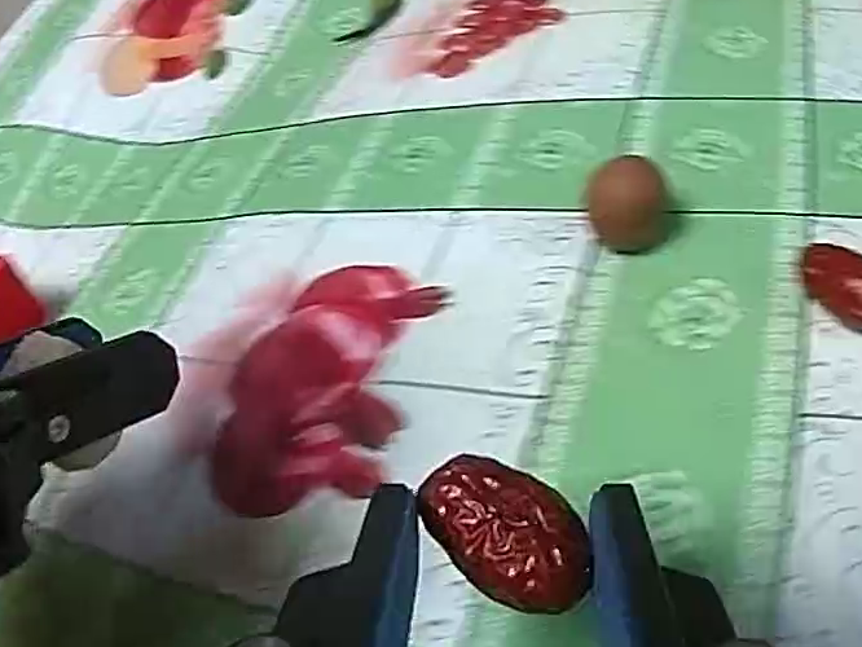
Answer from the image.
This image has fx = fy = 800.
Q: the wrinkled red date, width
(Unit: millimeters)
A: 19mm.
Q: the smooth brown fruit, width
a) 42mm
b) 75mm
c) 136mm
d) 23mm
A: d)
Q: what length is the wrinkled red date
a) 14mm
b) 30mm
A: b)
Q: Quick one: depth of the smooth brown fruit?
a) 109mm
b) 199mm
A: b)
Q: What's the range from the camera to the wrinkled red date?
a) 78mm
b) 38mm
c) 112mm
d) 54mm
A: c)
